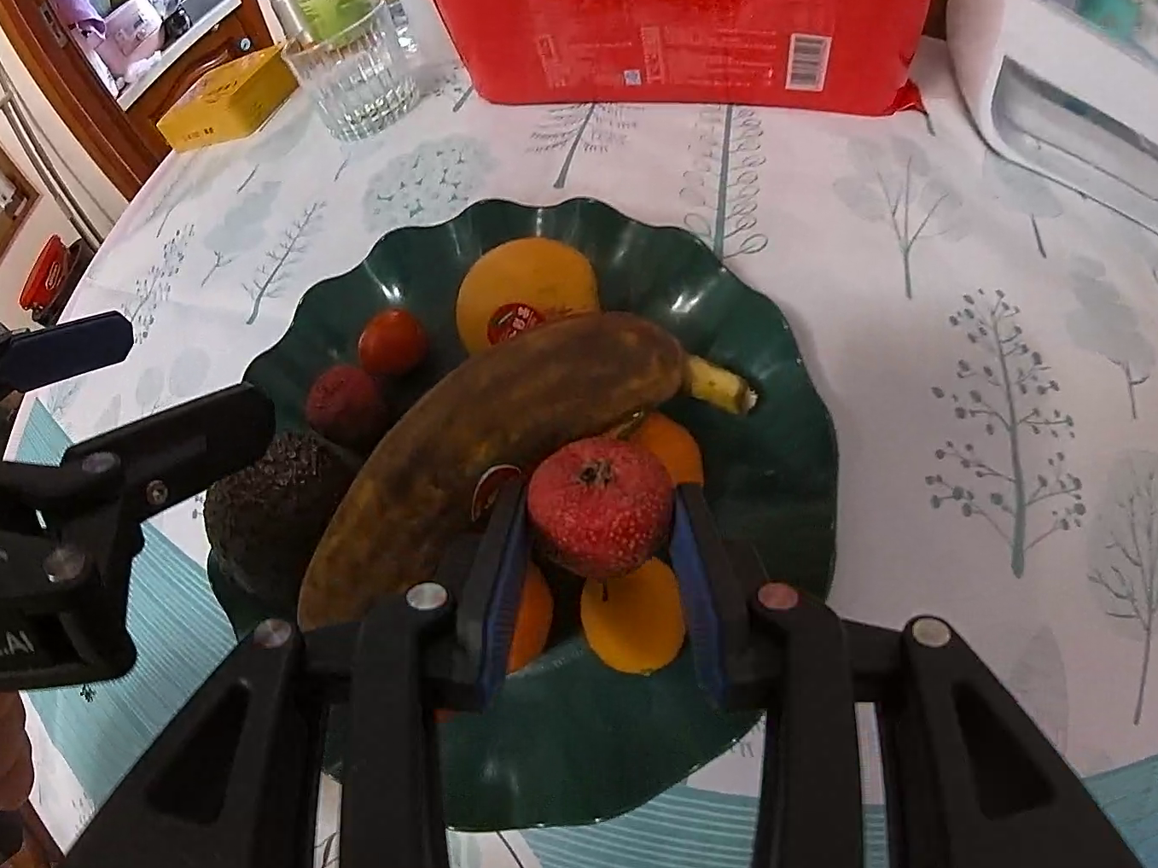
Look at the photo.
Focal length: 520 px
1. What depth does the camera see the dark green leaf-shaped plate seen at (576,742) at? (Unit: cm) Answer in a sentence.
Measured from the camera, the dark green leaf-shaped plate seen at (576,742) is 13 cm away.
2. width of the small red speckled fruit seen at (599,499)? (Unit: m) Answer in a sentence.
In reality, the small red speckled fruit seen at (599,499) is 0.03 m wide.
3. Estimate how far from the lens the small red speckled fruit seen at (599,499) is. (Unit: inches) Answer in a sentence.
The camera sees the small red speckled fruit seen at (599,499) at a depth of 4 in.
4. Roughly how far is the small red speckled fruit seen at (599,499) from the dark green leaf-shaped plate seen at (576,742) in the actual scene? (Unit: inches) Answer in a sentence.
The straight-line distance between the small red speckled fruit seen at (599,499) and the dark green leaf-shaped plate seen at (576,742) is 4 in.
